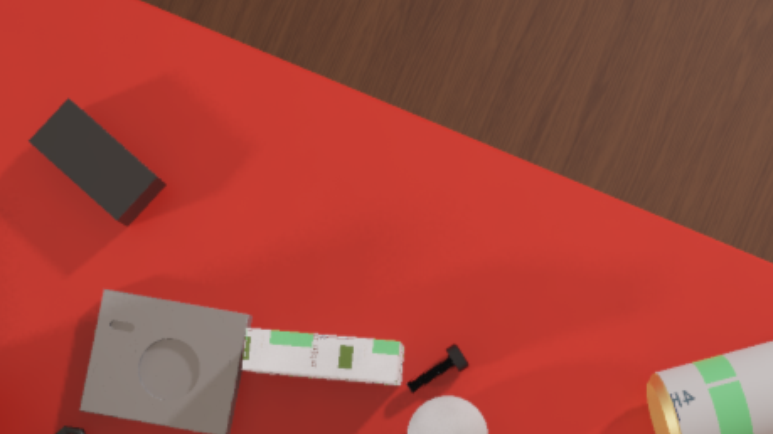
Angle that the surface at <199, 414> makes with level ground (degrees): 0
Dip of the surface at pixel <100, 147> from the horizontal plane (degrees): 0
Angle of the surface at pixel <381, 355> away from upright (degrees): 90
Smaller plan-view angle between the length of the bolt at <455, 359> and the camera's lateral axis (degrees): 32
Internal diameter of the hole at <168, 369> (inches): 1.3
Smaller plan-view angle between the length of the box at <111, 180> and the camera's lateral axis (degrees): 42
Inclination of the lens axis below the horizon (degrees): 80
